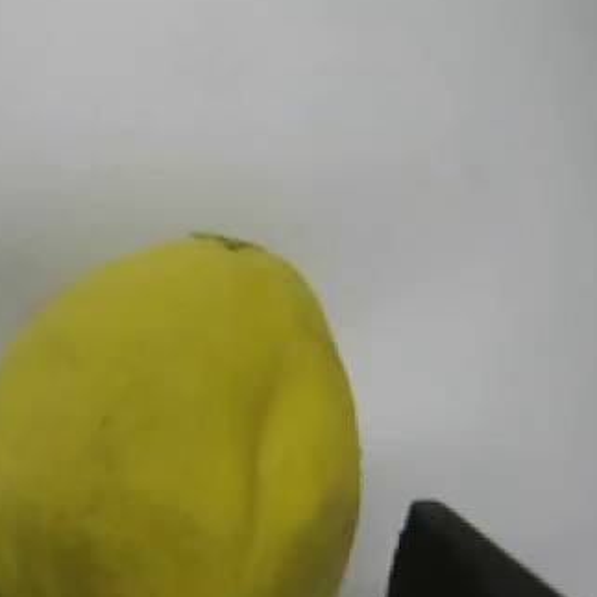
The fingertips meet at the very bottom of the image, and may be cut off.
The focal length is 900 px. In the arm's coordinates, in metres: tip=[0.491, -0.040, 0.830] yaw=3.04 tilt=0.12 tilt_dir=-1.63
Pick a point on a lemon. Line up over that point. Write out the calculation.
Lemon: pixel (156, 514)
Going straight down, the gripper lands at: (159, 587)
Offset right in the picture ≈ -0.001 m
Offset up in the picture ≈ 0.016 m
Picture right, in the arm's axes = (cos(yaw), sin(yaw)) = (cos(3.04), sin(3.04)) = (-0.995, 0.101)
Picture up, in the arm's axes = (-sin(yaw), cos(yaw)) = (-0.101, -0.995)
Move = offset right * picture right + offset up * picture up = -0.001 * (-0.995, 0.101) + 0.016 * (-0.101, -0.995) = (-0.001, -0.016) m
Goal = tip + move = (0.491, -0.040) + (-0.001, -0.016) = (0.490, -0.056) m
Distance to move = sqrt((-0.001)^2 + (-0.016)^2) = 0.016 m
Already lined up (within 0.02 m)? 0.016 < 0.02, so yes
